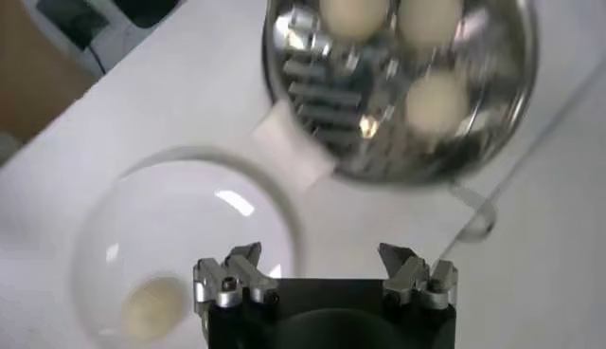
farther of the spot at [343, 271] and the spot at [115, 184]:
spot at [343, 271]
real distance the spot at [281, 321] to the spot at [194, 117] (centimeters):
40.9
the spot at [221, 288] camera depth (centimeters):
14.3
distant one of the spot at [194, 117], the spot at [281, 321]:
spot at [194, 117]
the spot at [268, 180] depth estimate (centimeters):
49.9
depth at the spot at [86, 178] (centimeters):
45.0
